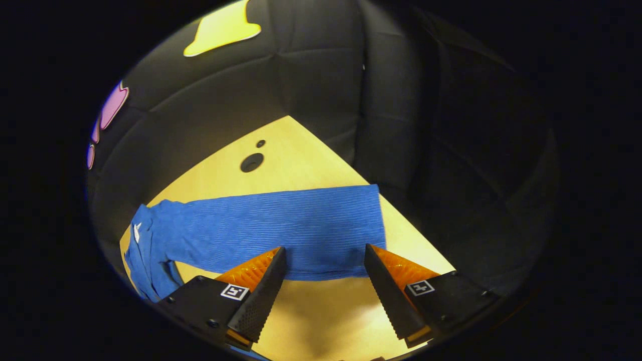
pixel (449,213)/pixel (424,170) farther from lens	Pixel (424,170)
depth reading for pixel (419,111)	408 mm
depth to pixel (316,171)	263 mm
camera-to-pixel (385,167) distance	657 mm
